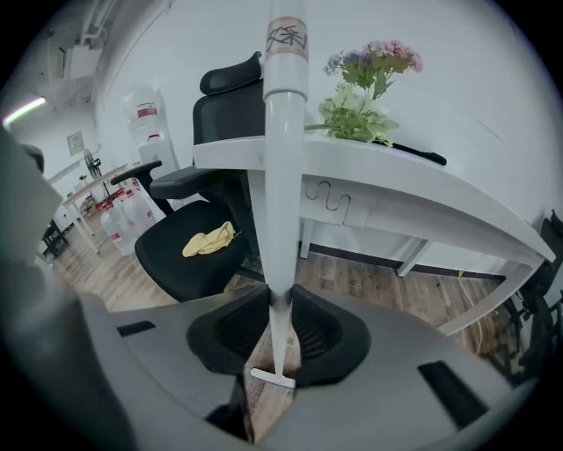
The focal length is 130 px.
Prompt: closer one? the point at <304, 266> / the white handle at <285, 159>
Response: It looks like the white handle at <285, 159> is nearer.

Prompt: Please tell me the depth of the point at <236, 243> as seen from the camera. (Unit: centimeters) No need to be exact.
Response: The depth is 42 cm.

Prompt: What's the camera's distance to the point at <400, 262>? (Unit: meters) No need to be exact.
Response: Its depth is about 0.77 m.

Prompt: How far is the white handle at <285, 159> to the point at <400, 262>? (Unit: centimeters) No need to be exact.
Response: Approximately 118 cm.

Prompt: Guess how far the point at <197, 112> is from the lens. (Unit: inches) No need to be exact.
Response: Somewhere near 21 in.

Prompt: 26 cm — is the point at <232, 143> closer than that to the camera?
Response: yes

